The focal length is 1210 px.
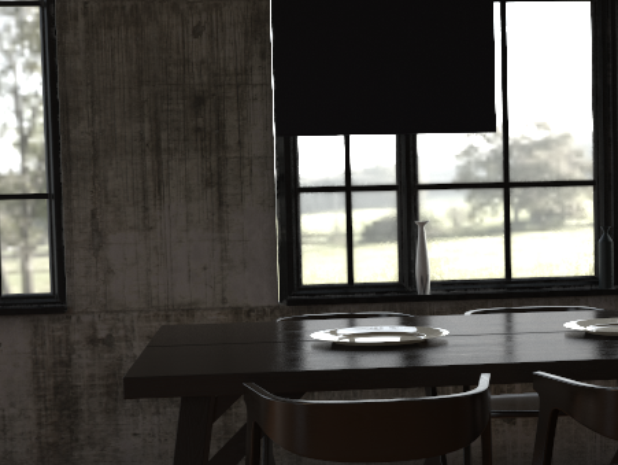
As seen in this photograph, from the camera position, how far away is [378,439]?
3313 millimetres

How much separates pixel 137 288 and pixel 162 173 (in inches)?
25.1

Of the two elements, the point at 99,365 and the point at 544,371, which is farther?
the point at 99,365

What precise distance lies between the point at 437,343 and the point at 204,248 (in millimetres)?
2457

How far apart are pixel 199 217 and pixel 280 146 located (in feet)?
1.96

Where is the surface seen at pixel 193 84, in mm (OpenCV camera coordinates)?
(-618, -797, 6619)

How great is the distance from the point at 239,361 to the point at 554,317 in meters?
1.73

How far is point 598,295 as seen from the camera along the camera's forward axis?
6.70 m

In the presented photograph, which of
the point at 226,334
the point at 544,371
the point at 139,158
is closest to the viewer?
the point at 544,371

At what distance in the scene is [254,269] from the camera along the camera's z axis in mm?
6662

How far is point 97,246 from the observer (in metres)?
6.62

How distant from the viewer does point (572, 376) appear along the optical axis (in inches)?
153

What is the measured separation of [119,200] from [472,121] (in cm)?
197

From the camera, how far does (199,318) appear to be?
6652 millimetres

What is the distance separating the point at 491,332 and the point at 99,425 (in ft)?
8.98

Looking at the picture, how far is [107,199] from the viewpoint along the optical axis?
662cm

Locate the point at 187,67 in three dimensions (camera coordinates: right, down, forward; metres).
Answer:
(-0.65, -0.88, 6.62)

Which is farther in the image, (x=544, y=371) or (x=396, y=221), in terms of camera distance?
(x=396, y=221)

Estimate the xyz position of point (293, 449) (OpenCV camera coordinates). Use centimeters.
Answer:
(-4, 60, 336)

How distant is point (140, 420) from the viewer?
262 inches

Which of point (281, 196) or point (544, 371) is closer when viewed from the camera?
point (544, 371)

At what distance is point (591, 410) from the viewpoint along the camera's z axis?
3441 mm

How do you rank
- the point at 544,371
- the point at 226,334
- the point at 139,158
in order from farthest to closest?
the point at 139,158, the point at 226,334, the point at 544,371
